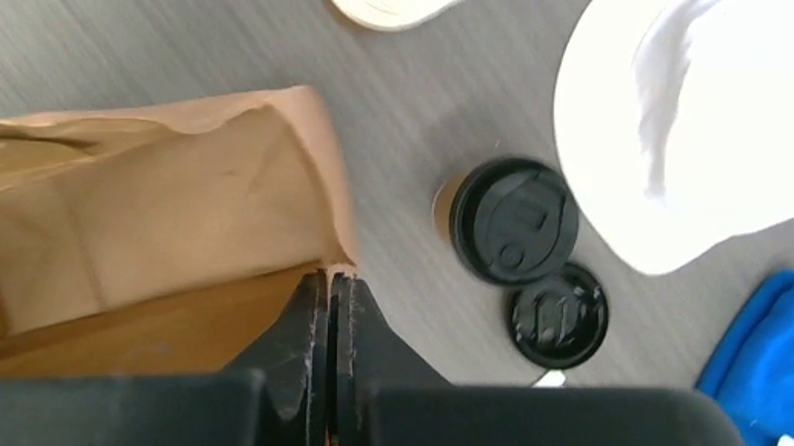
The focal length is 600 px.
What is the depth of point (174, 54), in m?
0.438
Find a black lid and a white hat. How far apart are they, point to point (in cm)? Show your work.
Black lid: pixel (559, 314), depth ~ 50.4 cm
White hat: pixel (696, 91), depth ~ 39.5 cm
Offset in the image plane ~ 17.4 cm
Depth offset = 50.4 - 39.5 = 10.9 cm
Distance = sqrt(offset in the image plane**2 + depth offset**2) = sqrt(17.4**2 + 10.9**2) = 20.5 cm
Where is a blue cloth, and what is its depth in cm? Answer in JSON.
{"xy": [771, 372], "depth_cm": 51.7}
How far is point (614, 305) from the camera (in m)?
0.521
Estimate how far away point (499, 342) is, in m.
0.505
